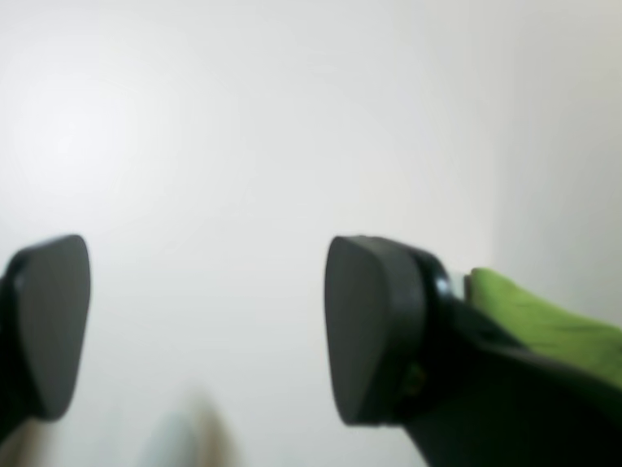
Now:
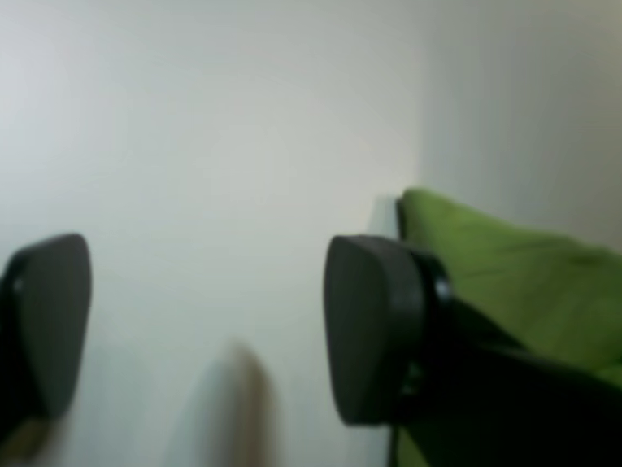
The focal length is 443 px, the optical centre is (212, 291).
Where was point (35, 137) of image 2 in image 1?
[209, 222]
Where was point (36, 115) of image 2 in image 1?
[210, 206]
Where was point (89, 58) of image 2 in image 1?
[246, 166]
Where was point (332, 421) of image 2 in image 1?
[414, 462]
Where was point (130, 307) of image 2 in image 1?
[266, 350]
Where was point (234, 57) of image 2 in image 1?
[346, 165]
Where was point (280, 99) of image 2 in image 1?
[380, 197]
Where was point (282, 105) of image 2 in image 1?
[381, 202]
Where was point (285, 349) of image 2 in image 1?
hidden
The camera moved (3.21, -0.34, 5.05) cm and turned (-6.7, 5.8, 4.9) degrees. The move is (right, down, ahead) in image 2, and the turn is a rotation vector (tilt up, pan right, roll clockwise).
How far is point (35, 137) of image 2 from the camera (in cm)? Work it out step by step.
Match in image 1: (209, 222)
Lens distortion: small
Corrected for the turn = (209, 222) rotated by (6.7, -5.8, -4.9) degrees = (155, 170)
Shift in x = 155 - 35 = 120 px
Pixels from centre = 155 - 212 = -57 px
Depth = (focal length · move right - pixels from centre · move ahead) / shift = (443 · 3.21 - (-57) · 5.05) / 120 = (1422.03 - (-287.85)) / 120 = 1709.88 / 120 = 14.2 cm
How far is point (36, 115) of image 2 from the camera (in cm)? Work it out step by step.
Match in image 1: (210, 206)
Lens distortion: small
Corrected for the turn = (210, 206) rotated by (6.7, -5.8, -4.9) degrees = (154, 153)
Shift in x = 154 - 36 = 118 px
Pixels from centre = 154 - 212 = -58 px
Depth = (focal length · move right - pixels from centre · move ahead) / shift = (443 · 3.21 - (-58) · 5.05) / 118 = (1422.03 - (-292.9)) / 118 = 1714.93 / 118 = 14.5 cm
